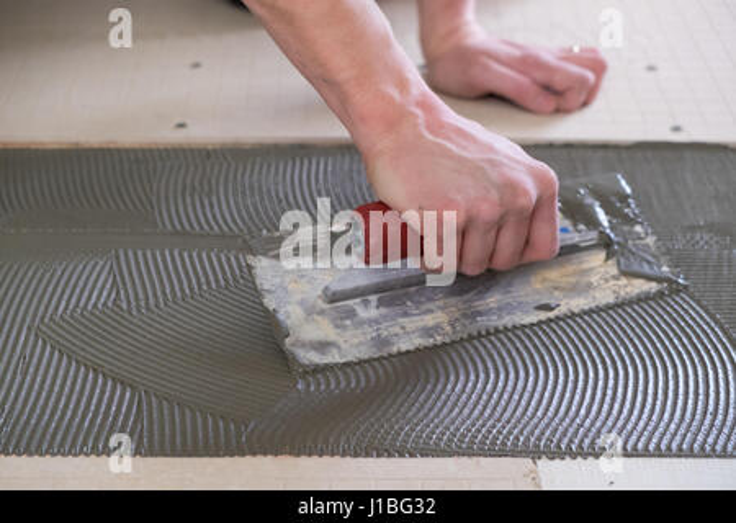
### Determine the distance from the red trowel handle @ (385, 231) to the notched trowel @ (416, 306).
approximately 6.7cm

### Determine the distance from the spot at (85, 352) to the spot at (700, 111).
approximately 54.2cm

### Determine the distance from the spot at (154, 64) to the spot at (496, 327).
approximately 45.4cm

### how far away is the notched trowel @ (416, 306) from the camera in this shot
approximately 100.5cm

